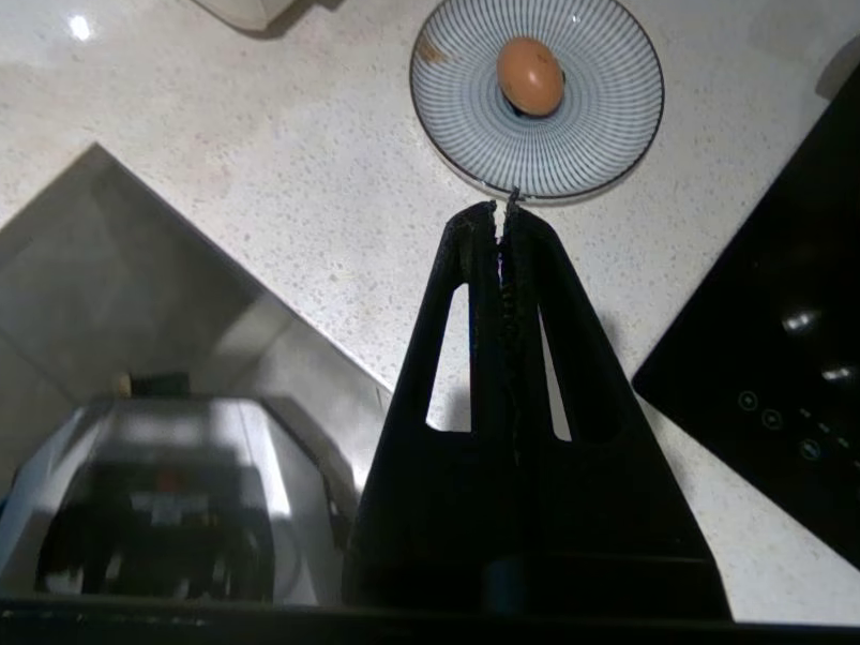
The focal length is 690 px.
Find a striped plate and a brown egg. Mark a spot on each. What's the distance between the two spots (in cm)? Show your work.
Striped plate: pixel (558, 156), depth ≈ 49.9 cm
Brown egg: pixel (529, 69), depth ≈ 47.5 cm
Gap in the image plane ≈ 6.2 cm
Depth gap = 49.9 − 47.5 = 2.4 cm
Total distance = √(gap in the image plane² + depth gap²) = √(6.2² + 2.4²) = 6.6 cm
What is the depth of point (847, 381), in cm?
46.4
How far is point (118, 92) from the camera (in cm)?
50.1
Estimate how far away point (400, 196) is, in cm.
49.2
